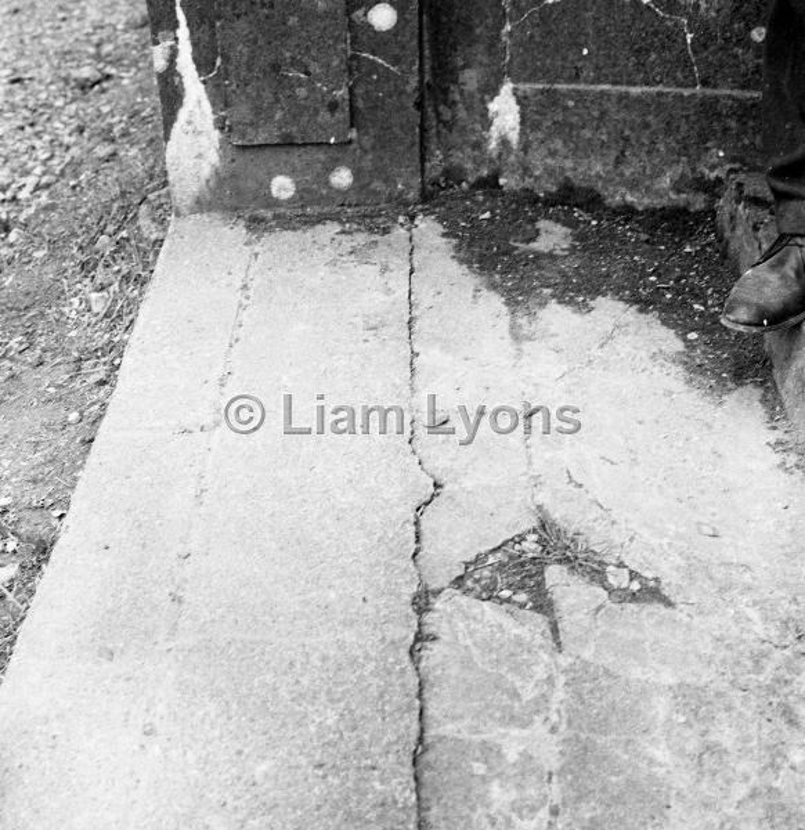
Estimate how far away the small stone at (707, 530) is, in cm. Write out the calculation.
Endpoints: (696, 527), (720, 535)
Physical size ≈ 4.6 cm
Size in the image = √((720 - 696)² + (535 - 527)²) = 25 px
Focal length ≈ 1020 px
Distance = focal length · physical size / size in the image = 1020 · 4.6 / 25 = 187.7 cm
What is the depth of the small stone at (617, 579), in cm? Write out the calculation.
Endpoints: (605, 575), (630, 575)
Physical size ≈ 4.3 cm
Size in the image = 630 - 605 = 25 px
Distance = focal length · physical size / size in the image = 1020 · 4.3 / 25 = 175.4 cm
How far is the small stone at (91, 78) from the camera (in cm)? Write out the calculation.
Endpoints: (73, 86), (106, 70)
Physical size ≈ 13.7 cm
Size in the image = √((106 - 73)² + (86 - 70)²) = 37 px
Distance = focal length · physical size / size in the image = 1020 · 13.7 / 37 = 377.7 cm
